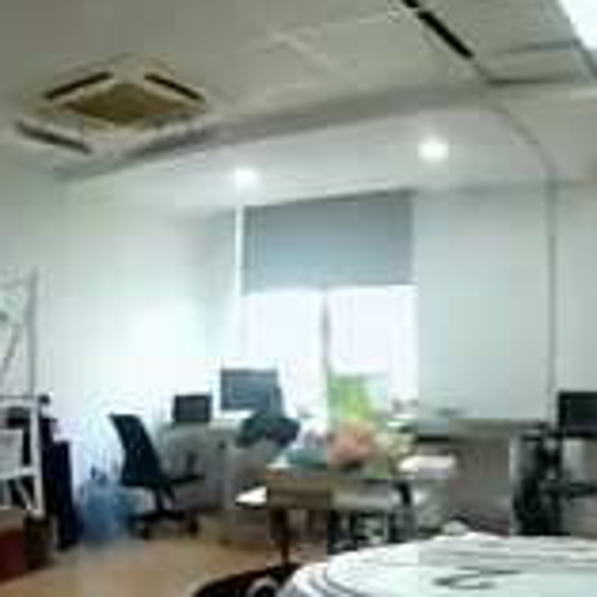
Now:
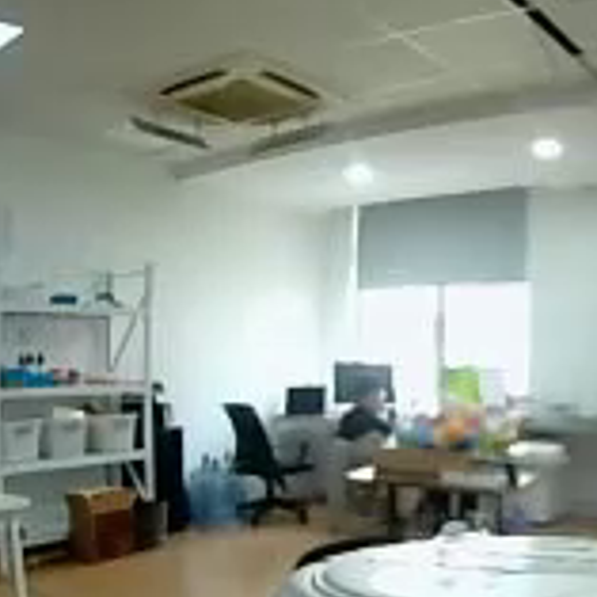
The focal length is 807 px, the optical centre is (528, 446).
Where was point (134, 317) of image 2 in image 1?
[19, 329]
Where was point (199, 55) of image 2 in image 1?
[84, 57]
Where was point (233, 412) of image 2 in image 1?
[120, 423]
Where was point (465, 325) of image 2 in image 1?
[351, 329]
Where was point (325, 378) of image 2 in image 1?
[210, 385]
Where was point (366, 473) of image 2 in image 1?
[257, 495]
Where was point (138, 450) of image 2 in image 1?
[26, 466]
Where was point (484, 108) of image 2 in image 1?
[371, 109]
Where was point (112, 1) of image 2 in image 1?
out of view
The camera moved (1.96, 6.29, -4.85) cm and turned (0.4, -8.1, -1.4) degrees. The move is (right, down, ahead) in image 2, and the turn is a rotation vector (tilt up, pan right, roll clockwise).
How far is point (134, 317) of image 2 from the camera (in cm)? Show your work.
Same point in image 1: (19, 329)
Lens distortion: too large to triangulate
Depth by eye ≈ 482.1 cm
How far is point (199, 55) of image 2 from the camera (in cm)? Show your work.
Same point in image 1: (84, 57)
Lens distortion: too large to triangulate
Depth by eye ≈ 335.2 cm
